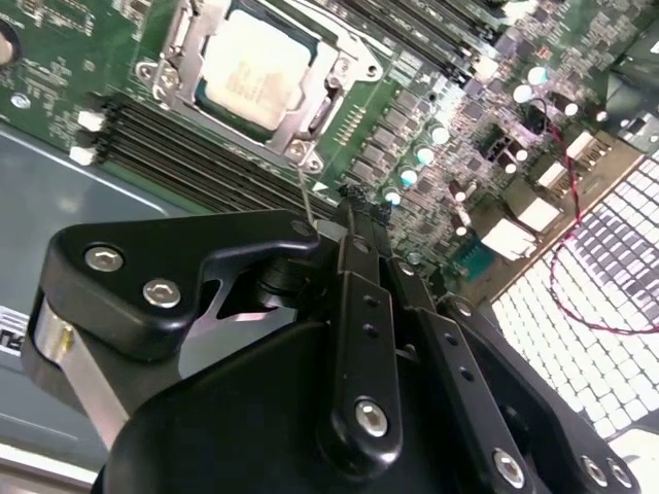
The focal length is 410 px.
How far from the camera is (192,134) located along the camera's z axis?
0.211 m

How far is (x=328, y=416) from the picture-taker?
0.061m

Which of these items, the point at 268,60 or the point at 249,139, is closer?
the point at 268,60

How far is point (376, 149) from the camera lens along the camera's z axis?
0.680ft

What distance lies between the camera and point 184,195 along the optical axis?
23.1cm

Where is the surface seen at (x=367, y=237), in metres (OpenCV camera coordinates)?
(0.013, -0.002, 0.132)

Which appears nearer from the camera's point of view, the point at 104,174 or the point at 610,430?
the point at 610,430

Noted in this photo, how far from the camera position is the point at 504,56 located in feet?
0.563

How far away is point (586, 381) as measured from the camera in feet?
0.505

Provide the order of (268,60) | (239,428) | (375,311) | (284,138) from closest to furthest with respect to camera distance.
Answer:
(239,428) → (375,311) → (268,60) → (284,138)

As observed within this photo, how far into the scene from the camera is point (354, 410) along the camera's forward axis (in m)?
0.062

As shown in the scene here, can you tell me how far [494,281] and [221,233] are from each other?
177 mm

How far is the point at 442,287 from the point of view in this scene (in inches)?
9.39

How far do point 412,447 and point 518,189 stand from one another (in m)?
0.178

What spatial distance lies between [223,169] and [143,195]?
50 mm

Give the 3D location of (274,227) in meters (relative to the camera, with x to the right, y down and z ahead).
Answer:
(-0.014, -0.004, 0.107)

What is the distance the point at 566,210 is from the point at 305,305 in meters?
0.156
